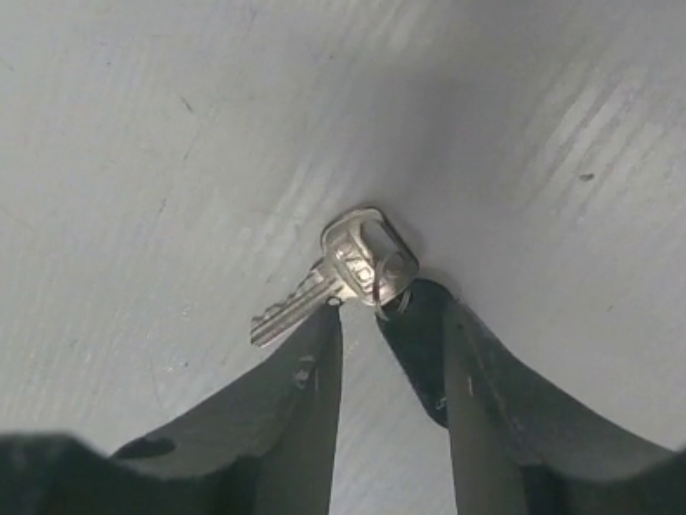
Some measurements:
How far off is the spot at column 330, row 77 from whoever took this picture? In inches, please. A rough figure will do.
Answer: approx. 6 in
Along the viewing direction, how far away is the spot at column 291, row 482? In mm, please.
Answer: approx. 78 mm
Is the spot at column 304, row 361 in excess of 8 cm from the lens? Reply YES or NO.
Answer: YES
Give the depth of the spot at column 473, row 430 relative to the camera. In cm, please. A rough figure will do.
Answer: approx. 9 cm
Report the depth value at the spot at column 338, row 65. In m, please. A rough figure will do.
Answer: approx. 0.16 m
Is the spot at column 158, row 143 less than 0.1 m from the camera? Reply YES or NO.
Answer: NO
